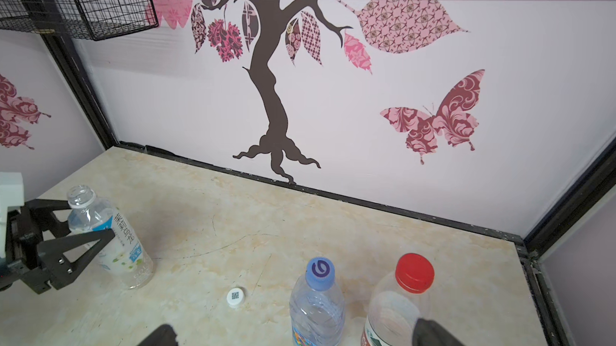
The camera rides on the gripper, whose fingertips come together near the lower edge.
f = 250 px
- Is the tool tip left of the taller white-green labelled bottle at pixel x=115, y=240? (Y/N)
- N
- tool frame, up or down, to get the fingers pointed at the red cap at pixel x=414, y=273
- down
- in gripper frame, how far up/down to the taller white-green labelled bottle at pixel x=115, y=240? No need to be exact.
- down 15 centimetres
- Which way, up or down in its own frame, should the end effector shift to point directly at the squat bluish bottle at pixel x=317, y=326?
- down
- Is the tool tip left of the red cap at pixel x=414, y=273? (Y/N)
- Y
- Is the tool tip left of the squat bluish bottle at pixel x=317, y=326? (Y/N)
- Y
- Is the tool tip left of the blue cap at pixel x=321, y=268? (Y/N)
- Y
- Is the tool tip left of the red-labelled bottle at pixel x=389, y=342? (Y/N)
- Y
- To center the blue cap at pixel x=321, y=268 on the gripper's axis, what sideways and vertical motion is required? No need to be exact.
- right 2 centimetres, down 10 centimetres
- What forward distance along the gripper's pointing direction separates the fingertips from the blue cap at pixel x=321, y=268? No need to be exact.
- 15 centimetres
